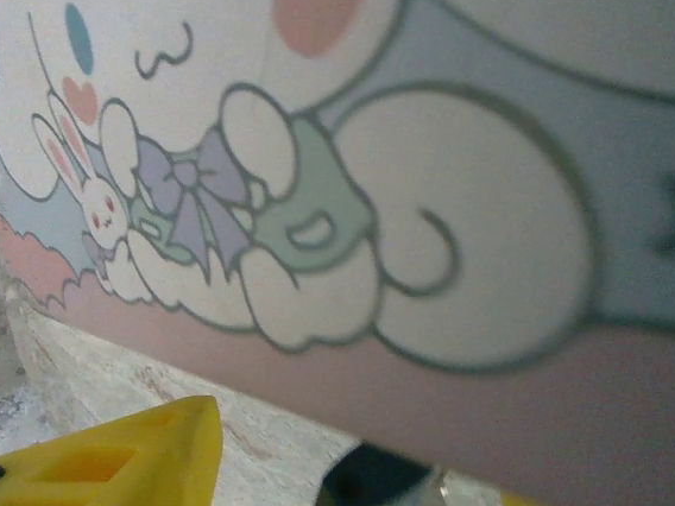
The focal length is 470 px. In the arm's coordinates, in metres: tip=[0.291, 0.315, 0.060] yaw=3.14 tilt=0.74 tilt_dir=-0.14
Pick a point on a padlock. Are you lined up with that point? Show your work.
Padlock: at (370, 485)
Where the gripper would land if it went straight down: (463, 328)
Error right in the image ≈ 0.013 m (measured in the arm's xy plane; from this camera angle, the point appears left of the landing spot)
Error up in the image ≈ 0.000 m
Image right, in the arm's axes = (cos(yaw), sin(yaw)) = (cos(3.14), sin(3.14)) = (-1.000, 0.002)
Image up, in the arm's axes = (-sin(yaw), cos(yaw)) = (-0.002, -1.000)
Move = error right × image right + error up × image up = 0.013 × (-1.000, 0.002) + 0.000 × (-0.002, -1.000) = (-0.013, 0.000) m
Goal = tip + move = (0.291, 0.315) + (-0.013, 0.000) = (0.278, 0.315) m
Length of the move = √((-0.013)² + 0.000²) = 0.013 m
Lined up (within 0.02 m)? 0.013 < 0.02, so yes
